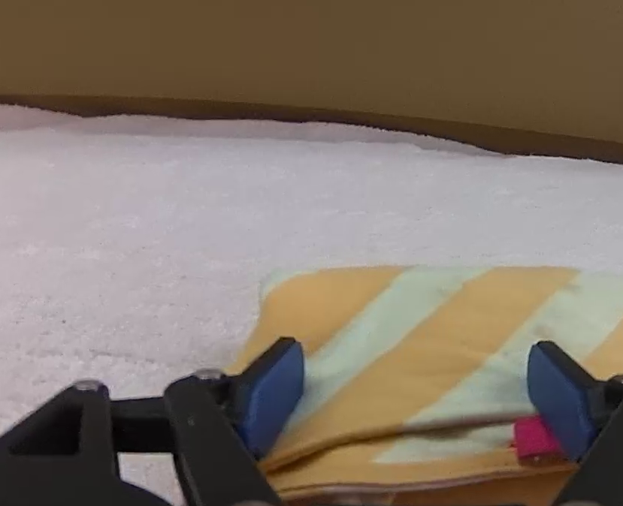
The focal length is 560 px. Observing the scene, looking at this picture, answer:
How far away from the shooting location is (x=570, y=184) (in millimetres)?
404

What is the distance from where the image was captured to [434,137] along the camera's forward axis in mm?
462

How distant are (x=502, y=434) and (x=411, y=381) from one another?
0.03 metres

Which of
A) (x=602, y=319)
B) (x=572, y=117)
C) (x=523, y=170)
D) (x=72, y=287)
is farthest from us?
(x=572, y=117)

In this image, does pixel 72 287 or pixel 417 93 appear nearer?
pixel 72 287

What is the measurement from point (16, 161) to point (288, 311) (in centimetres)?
29.3

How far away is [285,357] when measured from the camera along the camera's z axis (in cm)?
12.8

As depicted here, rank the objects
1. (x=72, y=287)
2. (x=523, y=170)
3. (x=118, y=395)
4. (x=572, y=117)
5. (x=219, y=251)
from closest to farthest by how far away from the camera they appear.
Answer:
(x=118, y=395) < (x=72, y=287) < (x=219, y=251) < (x=523, y=170) < (x=572, y=117)

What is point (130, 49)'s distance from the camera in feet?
1.34

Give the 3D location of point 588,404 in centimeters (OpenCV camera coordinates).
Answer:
(5.1, 3.0, 9.5)

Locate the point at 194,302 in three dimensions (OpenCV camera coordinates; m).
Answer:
(-0.054, 0.023, 0.252)

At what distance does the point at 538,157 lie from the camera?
441 mm

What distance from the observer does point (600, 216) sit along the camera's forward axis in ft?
1.18

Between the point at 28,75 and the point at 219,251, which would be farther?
the point at 28,75

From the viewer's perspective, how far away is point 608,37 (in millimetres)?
415

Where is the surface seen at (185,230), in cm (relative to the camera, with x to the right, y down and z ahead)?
(-6.9, -1.1, 30.4)

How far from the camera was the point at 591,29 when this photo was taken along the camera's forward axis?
16.19 inches

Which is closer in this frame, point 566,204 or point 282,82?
point 566,204

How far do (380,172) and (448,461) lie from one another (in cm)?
28.9

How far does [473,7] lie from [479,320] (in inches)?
13.04

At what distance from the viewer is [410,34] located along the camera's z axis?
1.361 ft

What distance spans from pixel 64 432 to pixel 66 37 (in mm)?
400

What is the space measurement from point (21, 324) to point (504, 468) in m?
0.20
